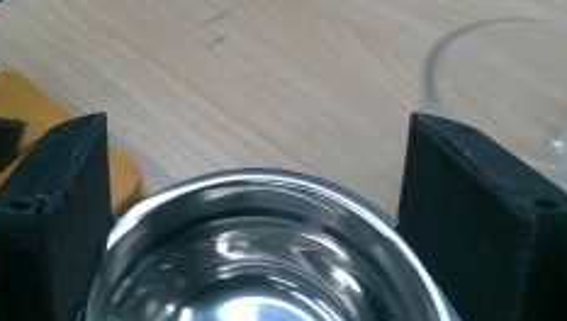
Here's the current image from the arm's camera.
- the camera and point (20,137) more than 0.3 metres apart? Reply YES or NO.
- NO.
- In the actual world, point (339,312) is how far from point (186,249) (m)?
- About 0.065 metres.
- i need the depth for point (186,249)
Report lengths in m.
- About 0.216 metres.
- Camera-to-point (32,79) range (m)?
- About 0.323 metres.
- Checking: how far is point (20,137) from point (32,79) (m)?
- About 0.097 metres.
